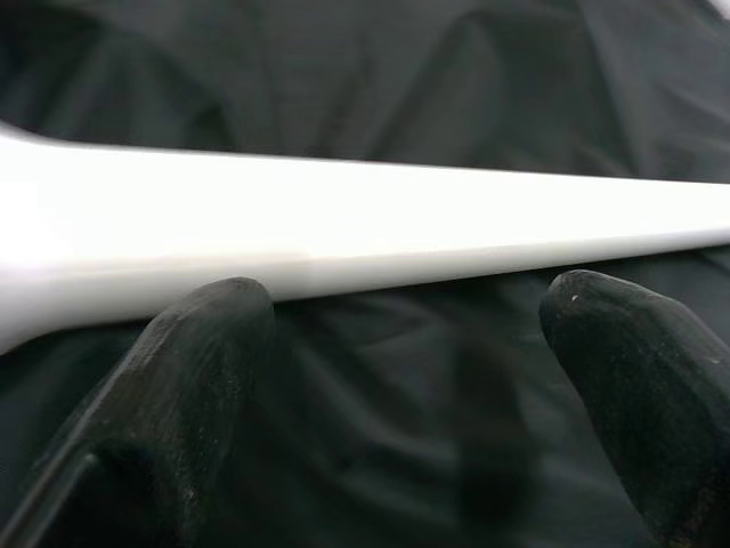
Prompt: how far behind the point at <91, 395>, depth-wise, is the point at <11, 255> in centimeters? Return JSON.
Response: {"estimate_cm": 2.4}

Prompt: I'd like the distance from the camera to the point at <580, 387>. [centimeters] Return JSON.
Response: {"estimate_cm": 8.5}

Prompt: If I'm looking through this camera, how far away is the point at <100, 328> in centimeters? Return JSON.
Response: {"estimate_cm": 10.4}

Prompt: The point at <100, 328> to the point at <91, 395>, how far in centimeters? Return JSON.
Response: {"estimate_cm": 4.9}

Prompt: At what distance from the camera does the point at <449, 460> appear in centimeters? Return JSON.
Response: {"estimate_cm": 11.2}

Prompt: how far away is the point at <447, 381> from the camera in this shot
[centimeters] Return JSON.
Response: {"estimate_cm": 12.4}

